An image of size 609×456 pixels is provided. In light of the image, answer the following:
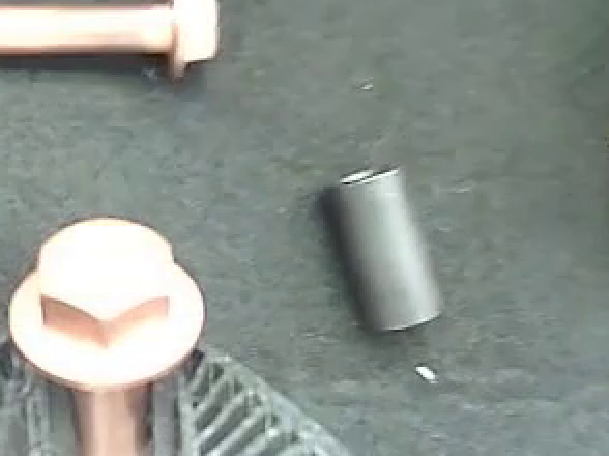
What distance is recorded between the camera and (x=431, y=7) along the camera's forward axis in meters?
0.210

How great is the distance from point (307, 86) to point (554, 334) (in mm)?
81

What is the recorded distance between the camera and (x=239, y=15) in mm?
196

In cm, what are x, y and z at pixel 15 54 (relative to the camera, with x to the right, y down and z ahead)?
(-5.8, -3.5, 18.2)

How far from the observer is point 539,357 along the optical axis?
0.224 m

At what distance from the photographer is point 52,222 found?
0.614 ft

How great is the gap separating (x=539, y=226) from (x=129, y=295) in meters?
0.135

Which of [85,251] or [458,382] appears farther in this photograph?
[458,382]

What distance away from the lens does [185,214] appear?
19.6cm

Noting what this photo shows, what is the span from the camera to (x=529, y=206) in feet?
0.723

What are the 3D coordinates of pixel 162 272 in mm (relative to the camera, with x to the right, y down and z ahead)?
(-17, 5, 111)

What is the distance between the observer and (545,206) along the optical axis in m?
0.222

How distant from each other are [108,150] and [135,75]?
0.054 feet

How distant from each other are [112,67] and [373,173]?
6.0 cm

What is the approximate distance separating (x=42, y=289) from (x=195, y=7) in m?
0.094

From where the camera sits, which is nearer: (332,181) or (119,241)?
(119,241)

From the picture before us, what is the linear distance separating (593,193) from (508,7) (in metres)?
0.047

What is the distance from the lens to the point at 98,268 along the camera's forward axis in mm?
109

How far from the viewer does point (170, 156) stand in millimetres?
194

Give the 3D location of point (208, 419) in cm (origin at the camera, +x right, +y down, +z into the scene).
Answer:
(-1.1, 2.2, 11.0)

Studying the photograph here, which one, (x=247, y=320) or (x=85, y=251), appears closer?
(x=85, y=251)
